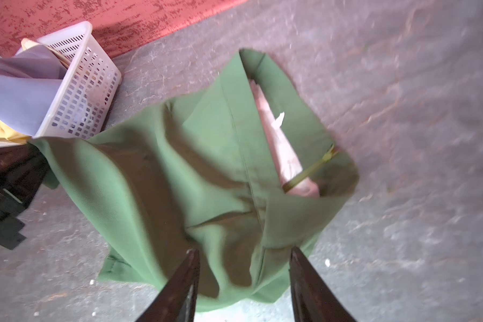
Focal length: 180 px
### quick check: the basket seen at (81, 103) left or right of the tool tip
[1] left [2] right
1

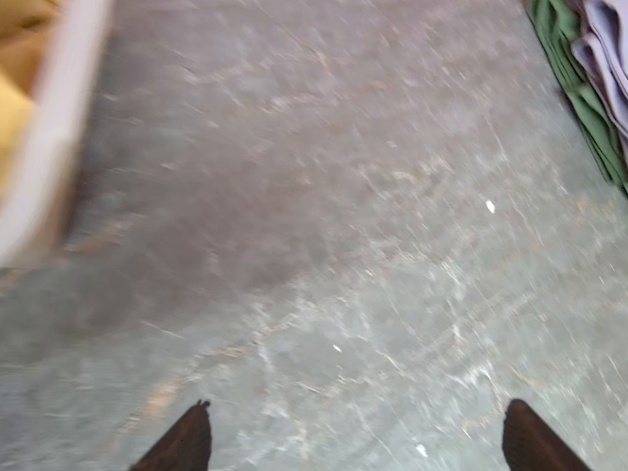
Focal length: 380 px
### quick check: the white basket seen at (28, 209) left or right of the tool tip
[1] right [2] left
2

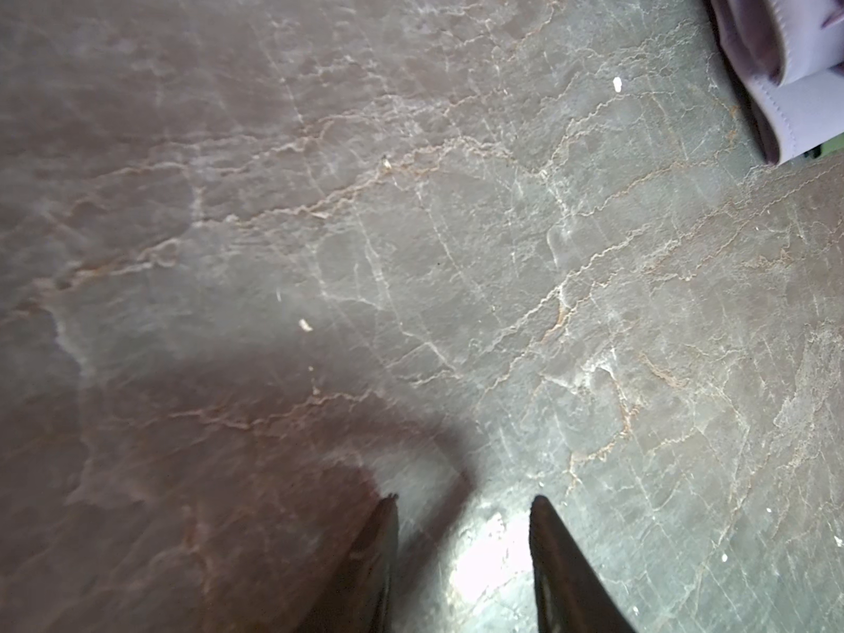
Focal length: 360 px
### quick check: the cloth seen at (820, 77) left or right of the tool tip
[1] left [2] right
2

